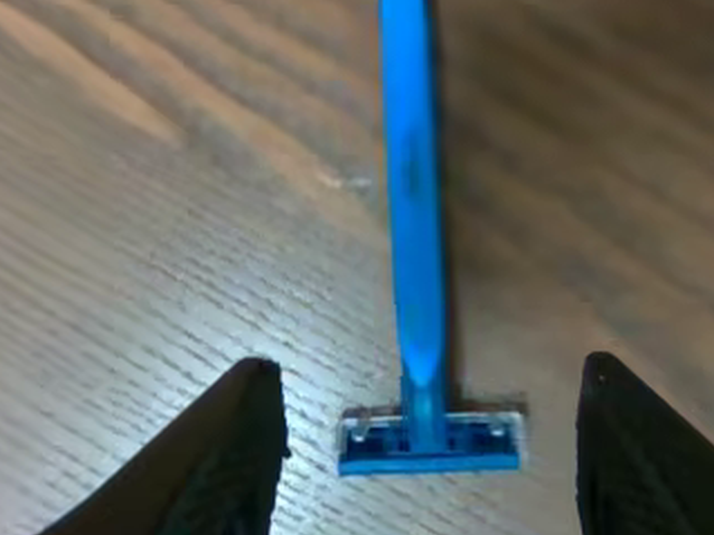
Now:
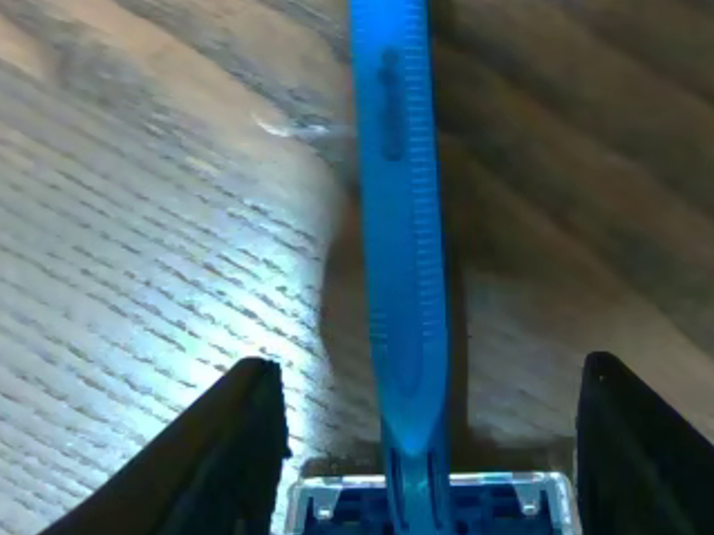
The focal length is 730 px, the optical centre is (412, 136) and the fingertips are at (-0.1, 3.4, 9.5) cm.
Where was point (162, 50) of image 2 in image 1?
[258, 129]
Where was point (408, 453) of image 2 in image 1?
[419, 384]
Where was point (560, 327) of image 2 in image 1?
[518, 315]
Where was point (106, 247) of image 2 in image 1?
[212, 260]
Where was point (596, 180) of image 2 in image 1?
[537, 216]
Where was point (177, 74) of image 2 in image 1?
[268, 145]
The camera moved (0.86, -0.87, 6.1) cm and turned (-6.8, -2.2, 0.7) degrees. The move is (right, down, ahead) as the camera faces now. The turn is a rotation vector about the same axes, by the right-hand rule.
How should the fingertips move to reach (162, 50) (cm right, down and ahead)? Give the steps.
Same point in image 1: (258, 129)
Lens distortion: small
With the camera's turn undone = (258, 129) rotated by (6.8, 2.2, -0.7) degrees = (285, 44)
Shift in x = 285 − 162 = 123 px
Pixels from centre = 285 − 412 = -127 px
Depth = (focal length × move right − pixels from centre × move ahead) ÷ shift = (730 × 0.86 − (-127) × 6.1) ÷ 123 = (627.8 − (-774.7)) ÷ 123 = 1402.5 ÷ 123 = 11.4 cm
Right of the camera = (x − centre x) × depth ÷ focal length = (162 − 412) × 11.4 ÷ 730 = -3.9 cm
Down from the camera = (y − centre y) × depth ÷ focal length = (50 − 136) × 11.4 ÷ 730 = -1.3 cm
From the fingertips = (right, down, depth) − fingertips = (-3.9, -1.3, 11.4) − (-0.1, 3.4, 9.5) = (-3.8, -4.7, 1.9) cm
Between the fingers? no
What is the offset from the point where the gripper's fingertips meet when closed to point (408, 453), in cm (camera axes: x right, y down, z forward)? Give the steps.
Same point in image 1: (419, 384)
Lens distortion: small
With the camera's turn undone = (419, 384) rotated by (6.8, 2.2, -0.7) degrees = (449, 291)
Shift in y = 291 − 453 = -162 px
Pixels from centre = 291 − 136 = 155 px
Depth = (focal length × move down − pixels from centre × move ahead) ÷ shift = (730 × (-0.87) − 155 × 6.1) ÷ (-162) = (-635.1 − 945.5) ÷ (-162) = -1580.6 ÷ (-162) = 9.8 cm
Right of the camera = (x − centre x) × depth ÷ focal length = (408 − 412) × 9.8 ÷ 730 = -0.1 cm
Down from the camera = (y − centre y) × depth ÷ focal length = (453 − 136) × 9.8 ÷ 730 = 4.3 cm
From the fingertips = (right, down, depth) − fingertips = (-0.1, 4.3, 9.8) − (-0.1, 3.4, 9.5) = (0.0, 0.9, 0.3) cm
Between the fingers? yes
